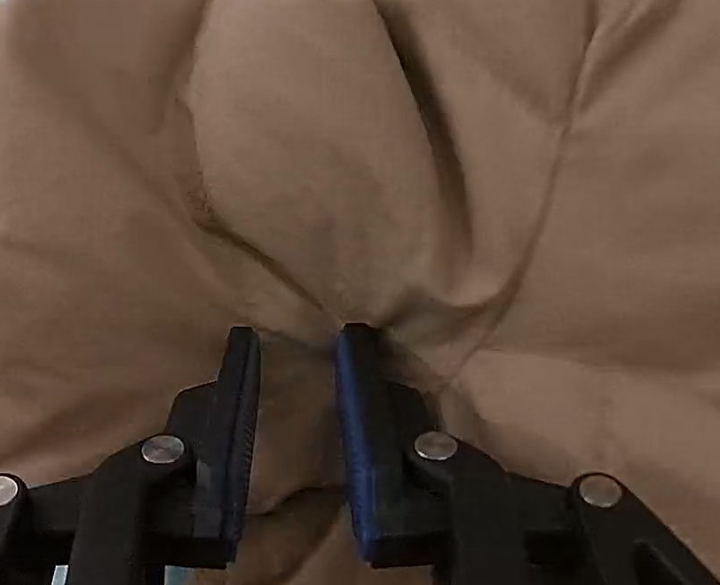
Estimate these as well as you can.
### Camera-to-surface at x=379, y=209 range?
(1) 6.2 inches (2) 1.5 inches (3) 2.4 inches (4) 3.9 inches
4

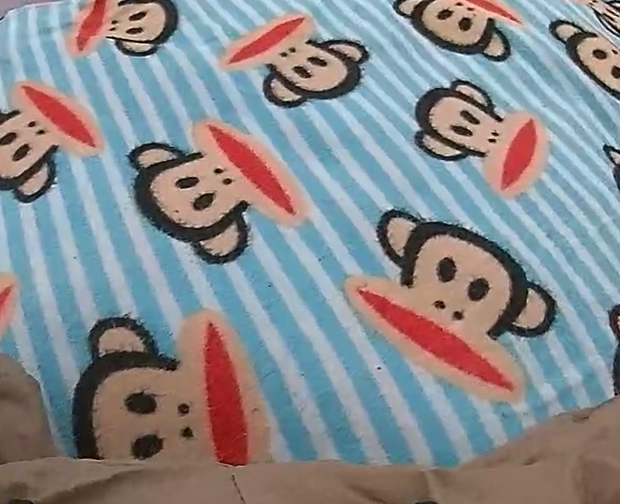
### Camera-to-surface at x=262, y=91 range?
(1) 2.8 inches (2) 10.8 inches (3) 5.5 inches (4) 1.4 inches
2

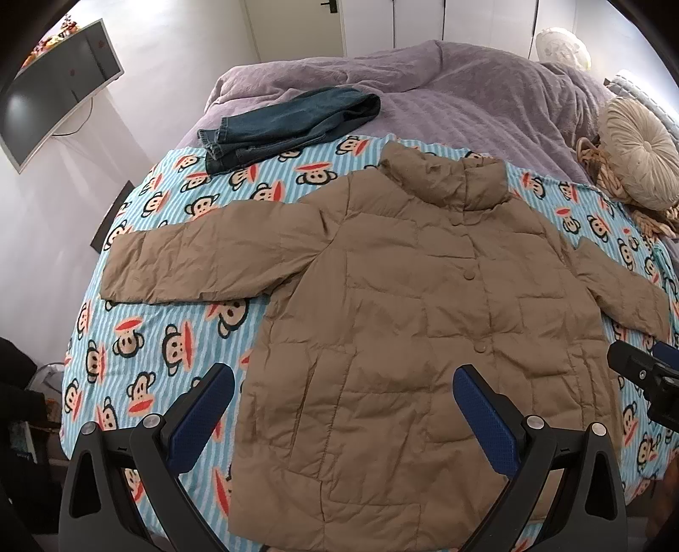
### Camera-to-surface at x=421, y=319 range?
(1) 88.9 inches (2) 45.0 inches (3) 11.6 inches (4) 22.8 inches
3

